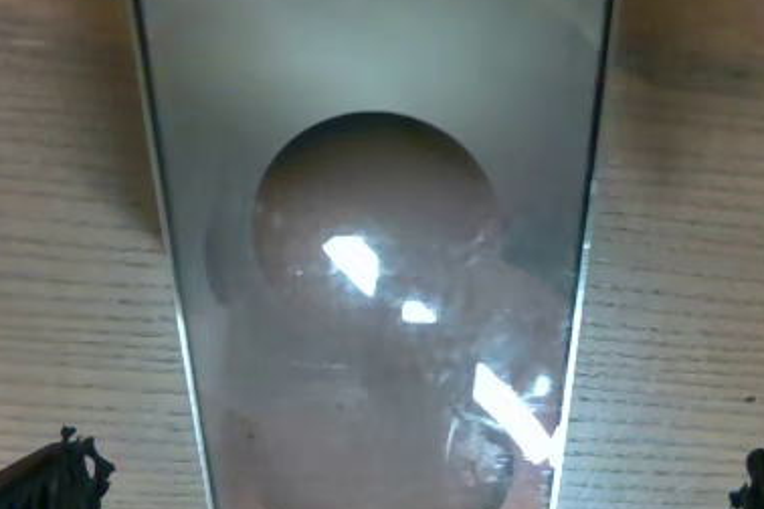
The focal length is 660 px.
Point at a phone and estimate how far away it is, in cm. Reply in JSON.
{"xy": [372, 57], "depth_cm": 10.6}
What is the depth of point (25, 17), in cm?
11.0
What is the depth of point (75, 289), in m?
0.13
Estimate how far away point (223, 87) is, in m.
0.11
